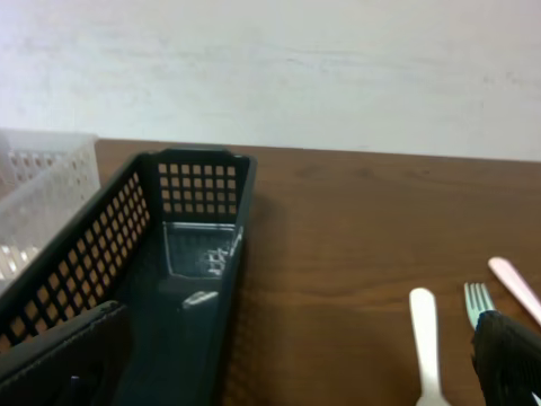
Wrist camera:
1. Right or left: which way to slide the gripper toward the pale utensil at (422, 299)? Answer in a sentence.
To grasp the pale utensil at (422, 299), the jaws have to slide right.
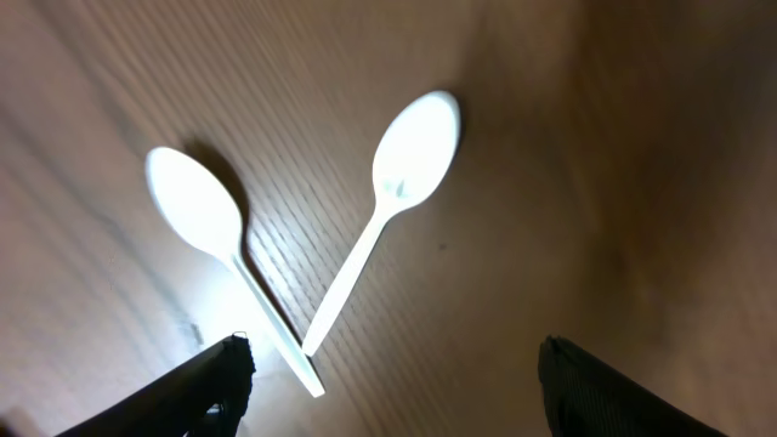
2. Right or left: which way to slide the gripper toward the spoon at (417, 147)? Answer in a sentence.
To grasp the spoon at (417, 147), the jaws have to slide right.
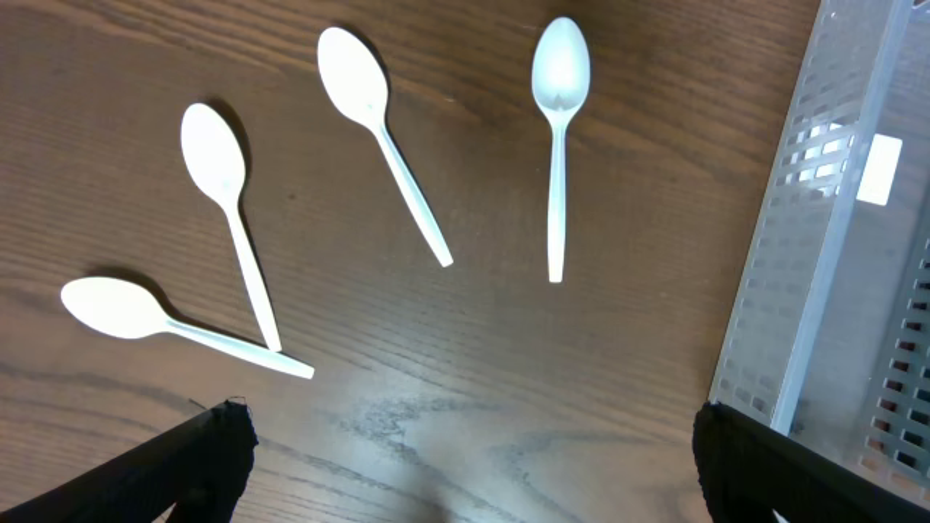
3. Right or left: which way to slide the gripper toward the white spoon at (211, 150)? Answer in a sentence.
To grasp the white spoon at (211, 150), the jaws have to slide left.
